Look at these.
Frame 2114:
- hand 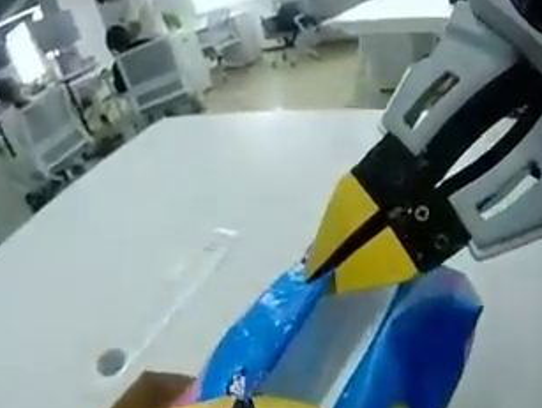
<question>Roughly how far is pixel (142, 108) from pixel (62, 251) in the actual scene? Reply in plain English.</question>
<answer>Pixel (62, 251) lies at a distance from pixel (142, 108) of about 246.4 centimeters.</answer>
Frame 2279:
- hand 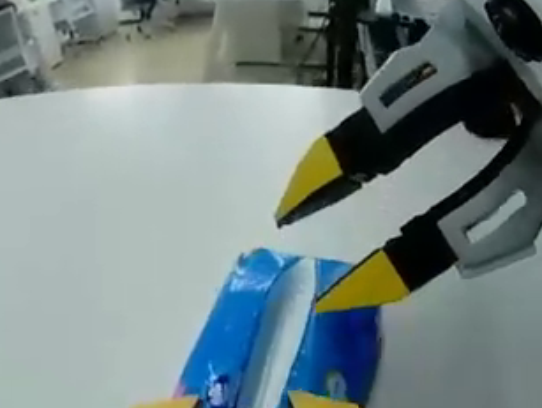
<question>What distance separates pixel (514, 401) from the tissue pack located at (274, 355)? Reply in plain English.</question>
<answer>The vector from pixel (514, 401) to the tissue pack located at (274, 355) has a length of 18.1 centimeters.</answer>
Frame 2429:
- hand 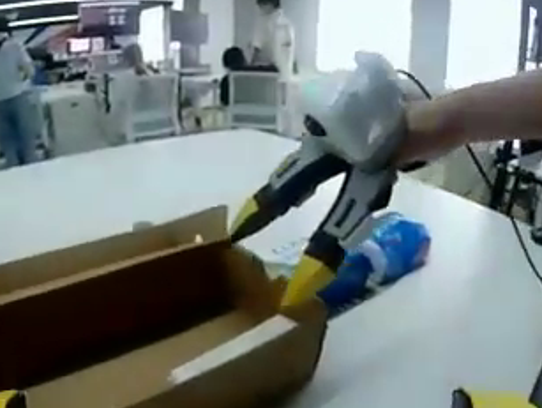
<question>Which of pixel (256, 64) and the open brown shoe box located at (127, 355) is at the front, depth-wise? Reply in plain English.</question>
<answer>Between pixel (256, 64) and the open brown shoe box located at (127, 355), the one more in the foreground is the open brown shoe box located at (127, 355).</answer>
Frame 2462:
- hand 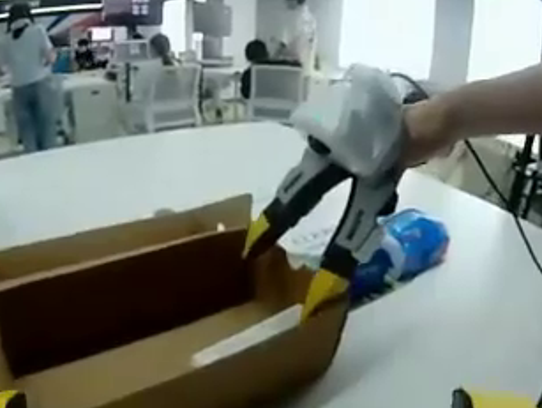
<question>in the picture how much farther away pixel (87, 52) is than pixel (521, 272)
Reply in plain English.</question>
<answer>Along the optical axis, pixel (87, 52) is offset behind pixel (521, 272) by 412.2 centimeters.</answer>
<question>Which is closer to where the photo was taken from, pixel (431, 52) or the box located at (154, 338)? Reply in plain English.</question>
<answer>For pixel (431, 52) versus the box located at (154, 338), closer to the camera is the box located at (154, 338).</answer>
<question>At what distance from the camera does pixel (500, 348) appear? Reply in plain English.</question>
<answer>Along the camera's viewing axis, pixel (500, 348) is 37.0 centimeters out.</answer>
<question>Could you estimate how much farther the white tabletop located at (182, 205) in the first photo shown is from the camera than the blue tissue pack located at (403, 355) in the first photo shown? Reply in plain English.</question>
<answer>From the viewpoint, the white tabletop located at (182, 205) in the first photo shown is farther than the blue tissue pack located at (403, 355) in the first photo shown by approximately 52.1 centimeters.</answer>
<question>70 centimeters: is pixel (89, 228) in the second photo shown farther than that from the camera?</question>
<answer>No</answer>
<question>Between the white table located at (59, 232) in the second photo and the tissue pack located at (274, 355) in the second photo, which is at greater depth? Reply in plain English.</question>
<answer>Of the two, the white table located at (59, 232) in the second photo and the tissue pack located at (274, 355) in the second photo, the farther is the white table.</answer>
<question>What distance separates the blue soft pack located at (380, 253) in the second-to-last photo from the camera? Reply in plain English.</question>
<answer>The blue soft pack located at (380, 253) in the second-to-last photo lies at roughly 48.4 centimeters from the camera.</answer>
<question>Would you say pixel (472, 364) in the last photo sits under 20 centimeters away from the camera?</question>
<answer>No</answer>
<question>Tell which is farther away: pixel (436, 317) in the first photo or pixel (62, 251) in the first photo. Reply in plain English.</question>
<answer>Seen from the camera, of pixel (436, 317) in the first photo and pixel (62, 251) in the first photo the further one is pixel (62, 251) in the first photo.</answer>
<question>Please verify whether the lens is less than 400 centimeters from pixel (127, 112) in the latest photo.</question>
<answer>Yes</answer>
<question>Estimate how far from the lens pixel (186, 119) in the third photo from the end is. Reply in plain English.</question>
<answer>Pixel (186, 119) in the third photo from the end sits 48.0 centimeters from the camera.</answer>
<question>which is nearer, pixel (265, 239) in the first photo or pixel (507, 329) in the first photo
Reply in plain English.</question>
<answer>Comparing how far pixel (265, 239) in the first photo and pixel (507, 329) in the first photo are from the camera, the nearer is pixel (507, 329) in the first photo.</answer>
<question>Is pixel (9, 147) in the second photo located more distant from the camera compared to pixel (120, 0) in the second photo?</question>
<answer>No</answer>
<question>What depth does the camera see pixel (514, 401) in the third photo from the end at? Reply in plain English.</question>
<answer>From where the picture was taken, pixel (514, 401) in the third photo from the end is about 19.0 centimeters away.</answer>
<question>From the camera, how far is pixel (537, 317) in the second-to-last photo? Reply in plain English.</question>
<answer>Judging by eye, pixel (537, 317) in the second-to-last photo is 42.8 centimeters from the camera.</answer>
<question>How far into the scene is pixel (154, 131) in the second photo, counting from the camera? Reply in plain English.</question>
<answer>The photo places pixel (154, 131) in the second photo at a depth of 46.2 centimeters.</answer>
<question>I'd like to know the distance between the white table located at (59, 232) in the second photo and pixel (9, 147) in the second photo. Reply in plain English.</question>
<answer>The Euclidean distance from the white table located at (59, 232) in the second photo to pixel (9, 147) in the second photo measures 27.0 centimeters.</answer>
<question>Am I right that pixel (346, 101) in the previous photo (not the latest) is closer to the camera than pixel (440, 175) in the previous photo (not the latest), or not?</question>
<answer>Yes</answer>
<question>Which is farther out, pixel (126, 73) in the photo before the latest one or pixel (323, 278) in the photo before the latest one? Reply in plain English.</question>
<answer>Given pixel (126, 73) in the photo before the latest one and pixel (323, 278) in the photo before the latest one, the farther one from the lens is pixel (126, 73) in the photo before the latest one.</answer>
